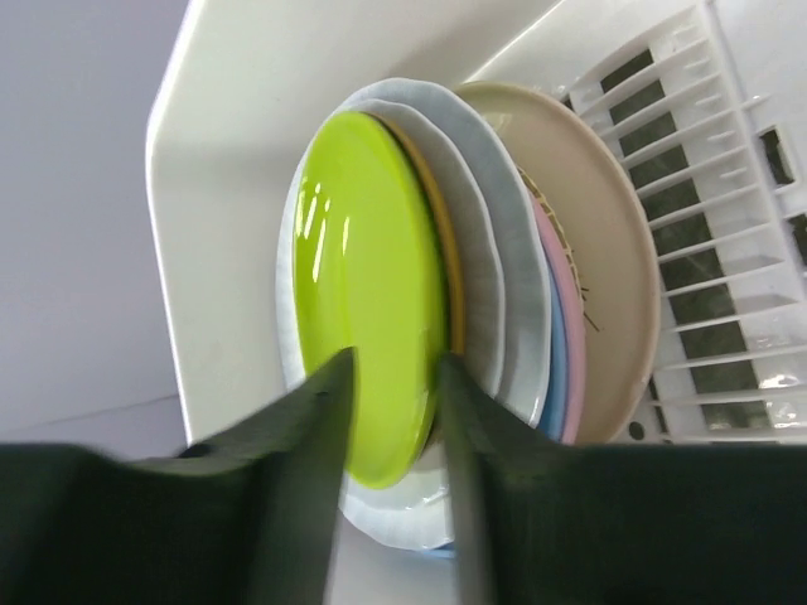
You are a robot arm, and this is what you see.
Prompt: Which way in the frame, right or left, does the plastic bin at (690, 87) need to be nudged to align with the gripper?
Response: Left

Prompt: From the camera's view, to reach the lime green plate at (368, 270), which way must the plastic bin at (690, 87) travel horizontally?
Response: Left

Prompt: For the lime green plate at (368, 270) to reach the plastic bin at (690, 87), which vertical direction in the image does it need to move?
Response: Up

